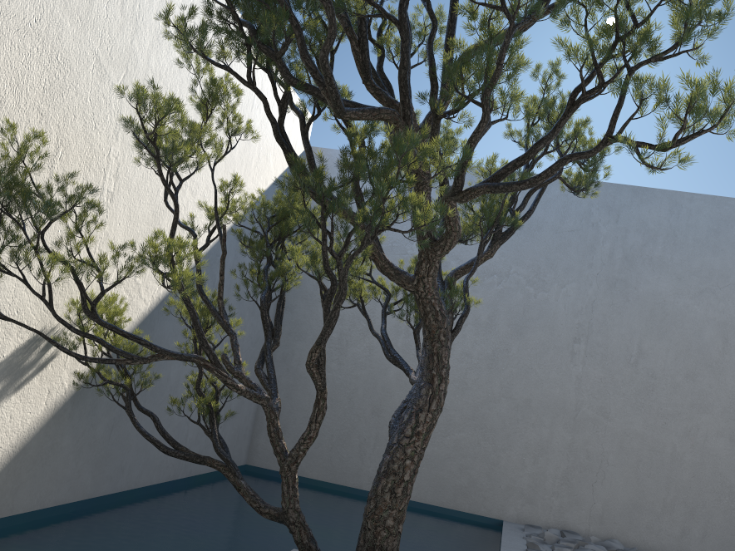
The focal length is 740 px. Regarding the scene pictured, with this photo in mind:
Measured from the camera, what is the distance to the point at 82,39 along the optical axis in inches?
130

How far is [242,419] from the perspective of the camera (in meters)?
5.80

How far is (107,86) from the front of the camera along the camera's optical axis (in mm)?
3517

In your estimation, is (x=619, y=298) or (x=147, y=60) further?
(x=619, y=298)

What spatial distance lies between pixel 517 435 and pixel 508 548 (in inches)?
49.9

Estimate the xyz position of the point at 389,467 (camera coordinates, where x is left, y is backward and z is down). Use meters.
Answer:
(-0.09, -2.83, 0.75)

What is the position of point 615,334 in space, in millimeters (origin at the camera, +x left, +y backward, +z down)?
(-1916, -5646, 456)

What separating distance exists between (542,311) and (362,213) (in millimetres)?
3744

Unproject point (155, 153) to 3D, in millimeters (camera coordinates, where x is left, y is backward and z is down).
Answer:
(783, -2773, -450)

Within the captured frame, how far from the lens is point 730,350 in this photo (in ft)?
17.9

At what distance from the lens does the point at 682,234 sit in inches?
224

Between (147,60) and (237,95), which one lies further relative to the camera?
(147,60)

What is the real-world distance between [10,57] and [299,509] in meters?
2.09

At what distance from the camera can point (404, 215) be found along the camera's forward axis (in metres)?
2.34

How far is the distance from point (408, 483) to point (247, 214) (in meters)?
2.98

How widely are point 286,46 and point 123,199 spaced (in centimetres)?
171

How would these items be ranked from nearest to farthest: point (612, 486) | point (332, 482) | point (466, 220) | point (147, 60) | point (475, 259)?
point (475, 259)
point (466, 220)
point (147, 60)
point (612, 486)
point (332, 482)

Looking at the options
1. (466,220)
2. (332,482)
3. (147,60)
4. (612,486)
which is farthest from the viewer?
(332,482)

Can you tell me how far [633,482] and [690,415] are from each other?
2.17 feet

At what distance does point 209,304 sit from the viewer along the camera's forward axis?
319cm

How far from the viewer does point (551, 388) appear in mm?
5669

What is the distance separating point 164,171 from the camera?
162 inches

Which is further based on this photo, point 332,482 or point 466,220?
point 332,482
